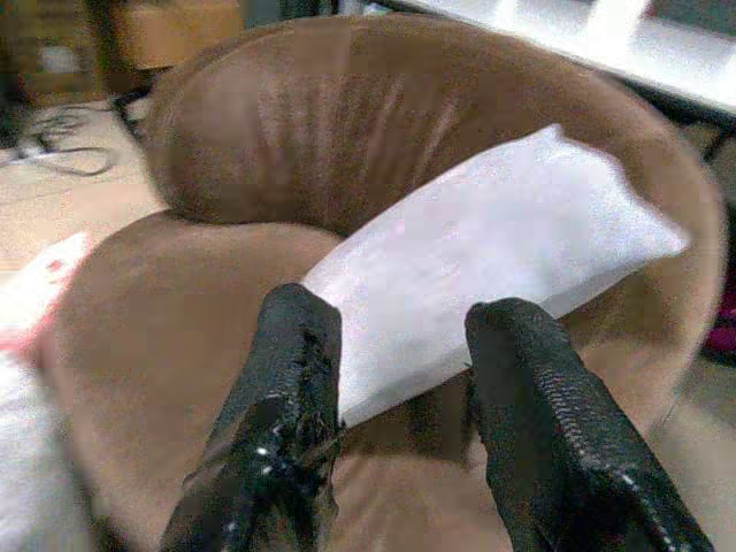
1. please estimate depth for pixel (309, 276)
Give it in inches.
Estimated at 22.5 in.
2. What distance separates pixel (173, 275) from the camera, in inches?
That's 27.5 in.
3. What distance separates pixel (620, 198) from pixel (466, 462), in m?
Best guess: 0.348 m.
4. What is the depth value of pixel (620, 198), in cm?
39.4 cm.
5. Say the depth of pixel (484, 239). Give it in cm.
Estimated at 43.3 cm.
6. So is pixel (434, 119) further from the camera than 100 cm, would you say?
no
